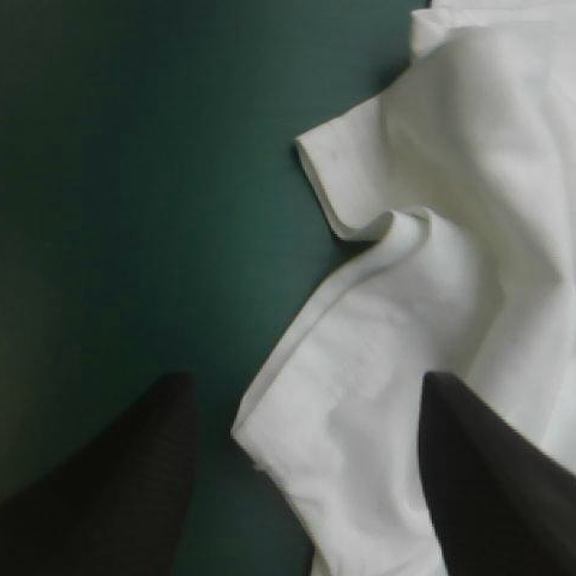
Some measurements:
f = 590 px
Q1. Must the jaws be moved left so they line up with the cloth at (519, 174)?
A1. No.

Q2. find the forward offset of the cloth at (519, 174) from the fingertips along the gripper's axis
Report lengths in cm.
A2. Around 7.7 centimeters.

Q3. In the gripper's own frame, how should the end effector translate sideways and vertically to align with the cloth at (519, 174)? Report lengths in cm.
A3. 6.4 centimeters right; 3.2 centimeters up.

